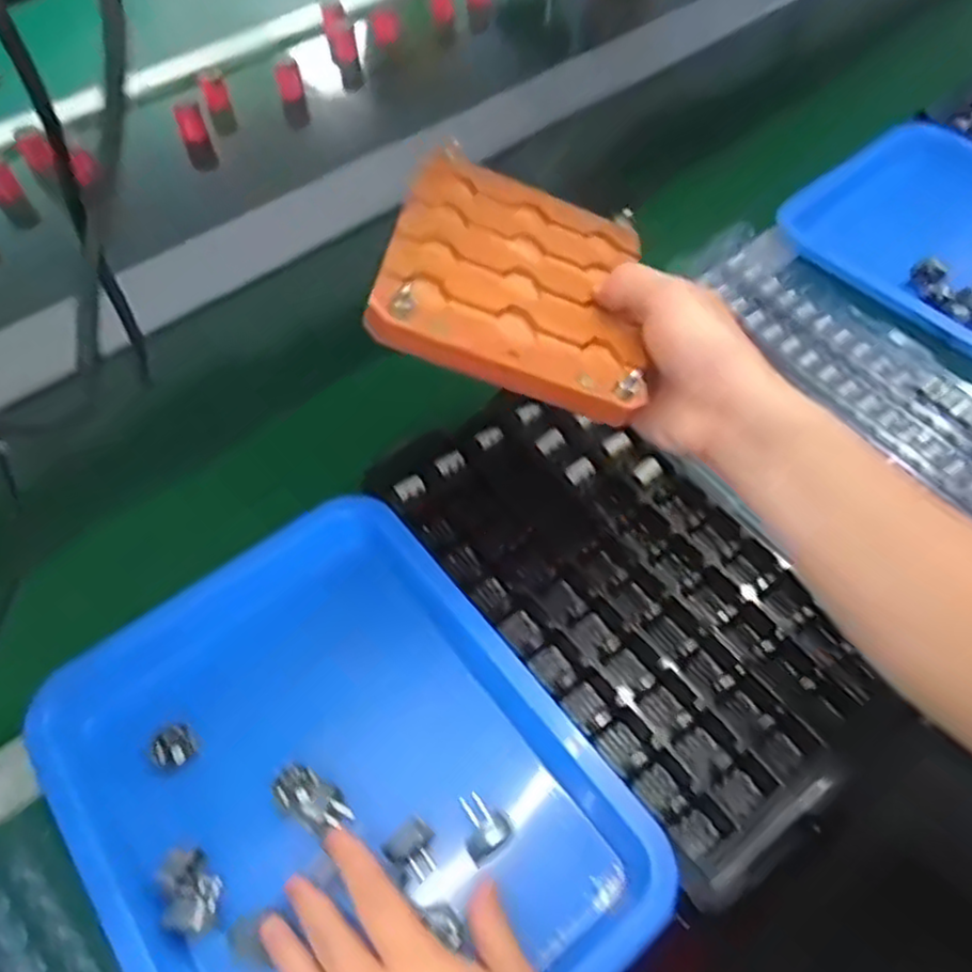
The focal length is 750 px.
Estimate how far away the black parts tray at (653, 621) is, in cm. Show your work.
Endpoints: (441, 429), (784, 860)
Actual size ≈ 38.3 cm
Size in the image = √((784 − 441)² + (860 − 429)²) = 551 px
Depth = focal length × actual size / size in the image = 750 × 38.3 / 551 = 52.1 cm
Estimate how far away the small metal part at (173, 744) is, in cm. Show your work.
Endpoints: (149, 747), (198, 747)
Actual size ≈ 3.1 cm
Size in the image = 198 − 149 = 49 px
Depth = focal length × actual size / size in the image = 750 × 3.1 / 49 = 47.4 cm
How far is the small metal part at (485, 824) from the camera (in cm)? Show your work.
Endpoints: (476, 792), (476, 865)
Actual size ≈ 4.2 cm
Size in the image = 865 − 792 = 73 px
Depth = focal length × actual size / size in the image = 750 × 4.2 / 73 = 43.2 cm
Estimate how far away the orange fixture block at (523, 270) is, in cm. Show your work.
Endpoints: (371, 288), (647, 390)
Actual size ≈ 16.9 cm
Size in the image = √((647 − 371)² + (390 − 288)²) = 294 px
Depth = focal length × actual size / size in the image = 750 × 16.9 / 294 = 43.1 cm
